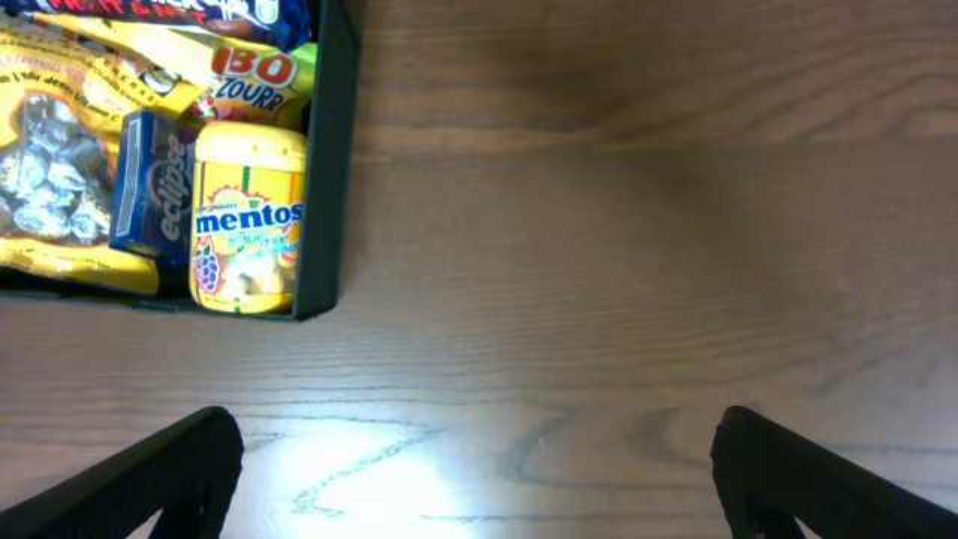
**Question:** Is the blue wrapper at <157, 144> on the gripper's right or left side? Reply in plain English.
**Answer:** Looks like left.

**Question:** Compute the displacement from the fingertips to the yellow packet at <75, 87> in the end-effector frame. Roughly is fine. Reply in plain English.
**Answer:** Go 21 cm left, 5 cm up and 20 cm forward.

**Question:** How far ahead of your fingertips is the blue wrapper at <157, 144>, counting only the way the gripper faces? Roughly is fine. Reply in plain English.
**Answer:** 19 cm along the approach axis.

